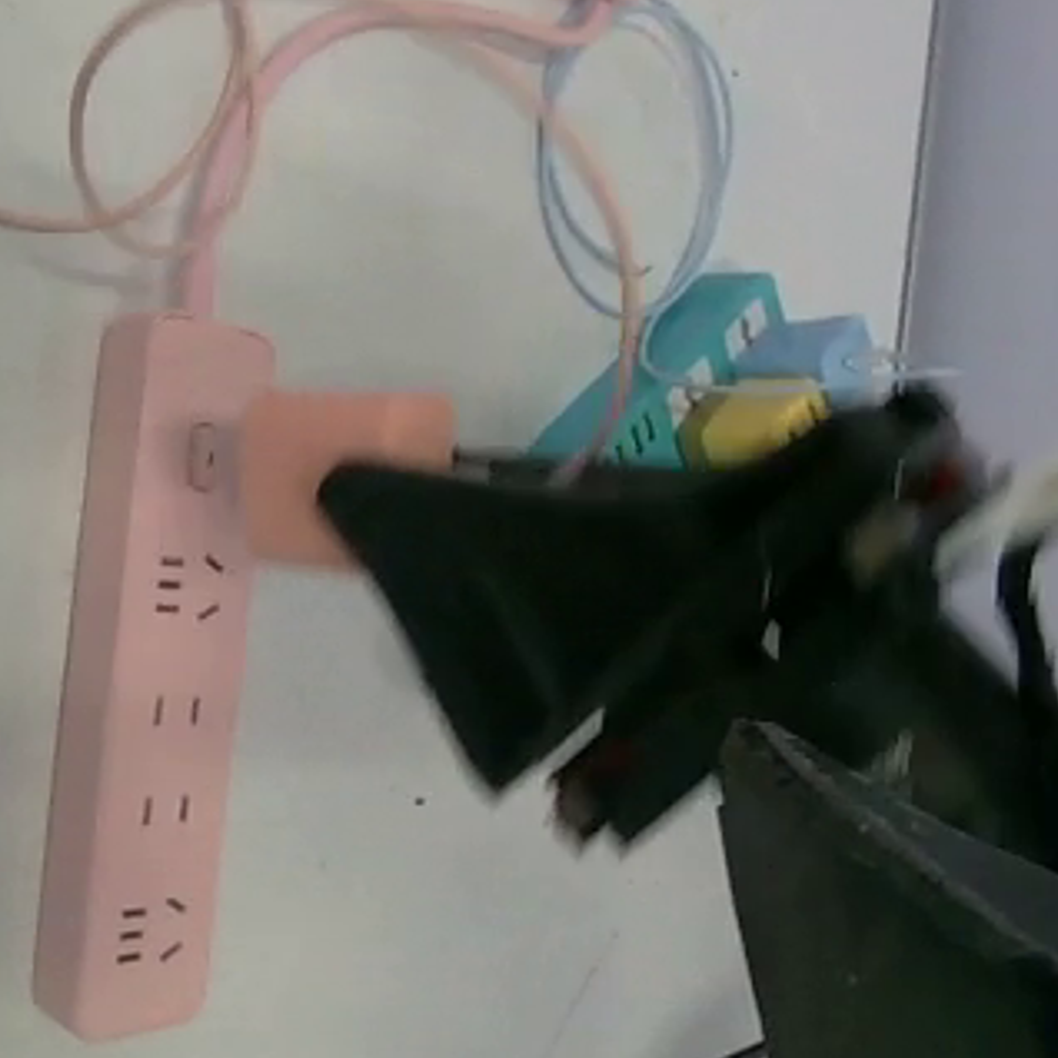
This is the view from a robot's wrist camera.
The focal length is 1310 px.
> Suppose wrapping paper unrolled sideways across the frame reached the yellow plug first and the pink power strip second. Which edge, left or right, did it start at?
right
> From the camera, which is not to the right of the other, the pink power strip or the yellow plug?
the pink power strip
> If the photo is cropped starting at the lower edge, would the pink power strip be removed before the yellow plug?
yes
